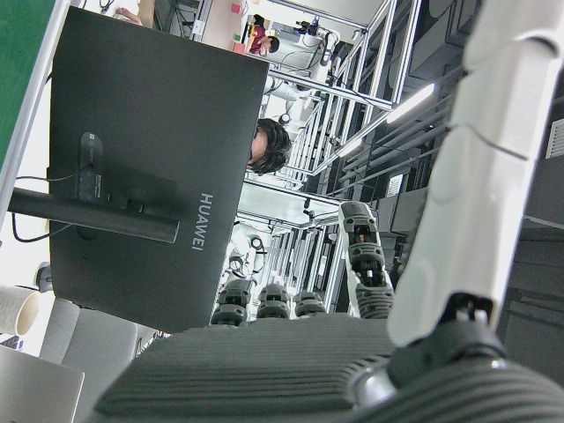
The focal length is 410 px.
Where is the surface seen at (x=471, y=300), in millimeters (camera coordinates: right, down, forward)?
(33, 15, 72)

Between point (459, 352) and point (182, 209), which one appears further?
point (182, 209)

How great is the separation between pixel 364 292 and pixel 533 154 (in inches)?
4.35

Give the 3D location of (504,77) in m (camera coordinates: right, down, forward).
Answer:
(0.039, -0.024, 0.072)

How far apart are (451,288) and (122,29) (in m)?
0.634

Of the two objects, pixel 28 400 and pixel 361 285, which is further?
pixel 28 400

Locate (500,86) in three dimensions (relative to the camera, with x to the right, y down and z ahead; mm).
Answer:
(38, -23, 72)

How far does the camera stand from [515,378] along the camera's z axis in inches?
2.56

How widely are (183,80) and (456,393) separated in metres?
0.599

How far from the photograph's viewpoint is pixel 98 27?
0.582 m

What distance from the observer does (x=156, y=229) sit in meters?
0.612

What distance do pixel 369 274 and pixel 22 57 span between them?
9.00 inches

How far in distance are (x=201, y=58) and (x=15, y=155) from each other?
1.246 ft

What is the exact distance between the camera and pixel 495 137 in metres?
0.071

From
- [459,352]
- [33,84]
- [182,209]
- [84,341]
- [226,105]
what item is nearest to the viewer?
[459,352]

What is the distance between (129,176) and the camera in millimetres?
661

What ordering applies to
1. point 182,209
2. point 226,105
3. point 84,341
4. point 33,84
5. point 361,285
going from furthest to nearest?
point 84,341
point 182,209
point 226,105
point 33,84
point 361,285

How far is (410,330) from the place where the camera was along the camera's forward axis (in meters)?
0.077

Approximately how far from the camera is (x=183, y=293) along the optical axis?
74.3cm

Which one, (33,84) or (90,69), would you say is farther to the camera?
(90,69)

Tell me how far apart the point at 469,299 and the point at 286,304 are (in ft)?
0.546

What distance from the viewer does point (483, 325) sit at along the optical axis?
7.0 cm

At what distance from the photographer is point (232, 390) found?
0.077 m
